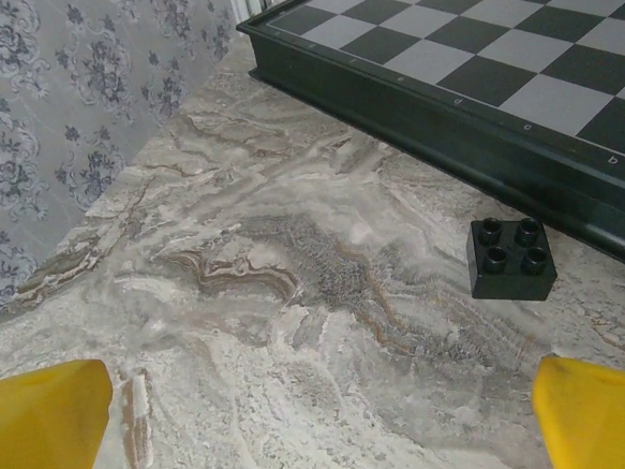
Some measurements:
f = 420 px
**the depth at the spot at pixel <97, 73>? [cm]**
33.3 centimeters

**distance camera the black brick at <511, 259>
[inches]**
7.2 inches

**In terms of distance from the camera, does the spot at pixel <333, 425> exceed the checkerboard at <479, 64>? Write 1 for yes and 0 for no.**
0

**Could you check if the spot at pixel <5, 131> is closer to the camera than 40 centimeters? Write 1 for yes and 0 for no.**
1

